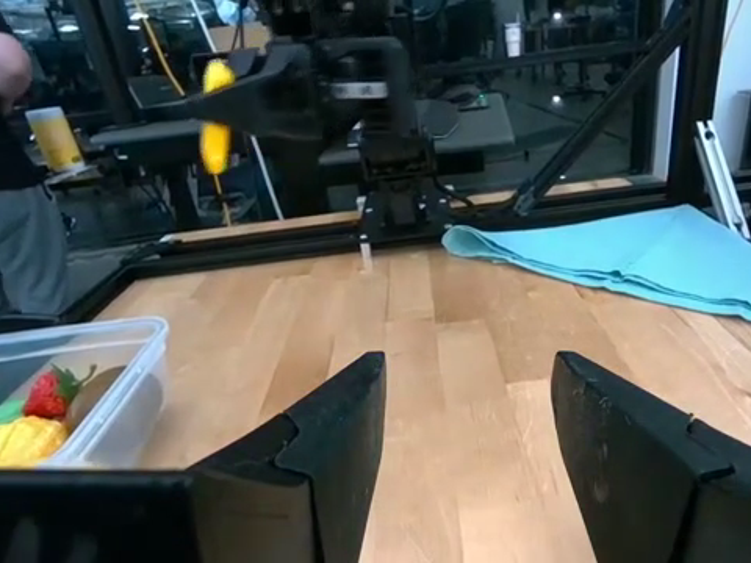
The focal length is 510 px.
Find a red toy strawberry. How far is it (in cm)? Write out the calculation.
Position in the image: (55, 385)
Opposite edges: (39, 377), (72, 398)
Size in pixels = sqrt((72 - 39)^2 + (398 - 377)^2) = 39 px
Real size: about 2.9 cm
Depth = focal length * real size / size in pixels = 510 * 2.9 / 39 = 37.9 cm
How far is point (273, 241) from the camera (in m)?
0.68
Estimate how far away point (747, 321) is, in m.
0.42
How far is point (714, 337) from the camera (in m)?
0.40
